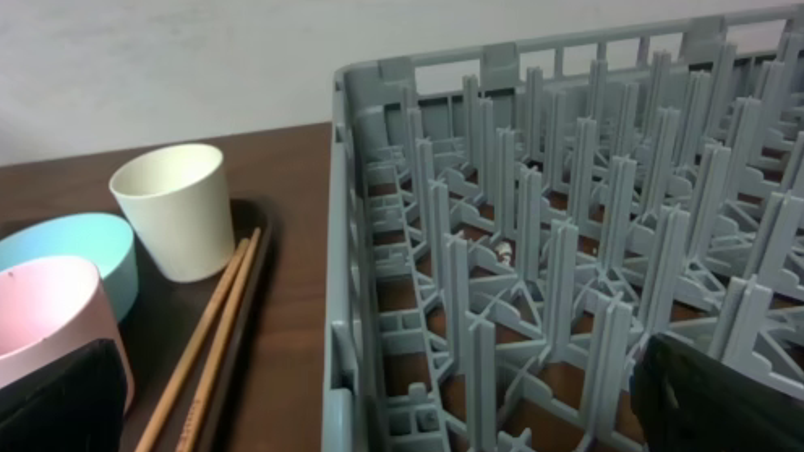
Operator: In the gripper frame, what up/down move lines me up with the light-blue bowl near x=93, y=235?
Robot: Down: 11.9 centimetres.
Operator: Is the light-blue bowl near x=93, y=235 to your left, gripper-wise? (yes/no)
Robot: Yes.
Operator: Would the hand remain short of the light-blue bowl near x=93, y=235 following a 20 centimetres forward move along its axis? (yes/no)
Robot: Yes.
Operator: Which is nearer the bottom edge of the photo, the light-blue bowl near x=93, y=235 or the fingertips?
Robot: The fingertips.
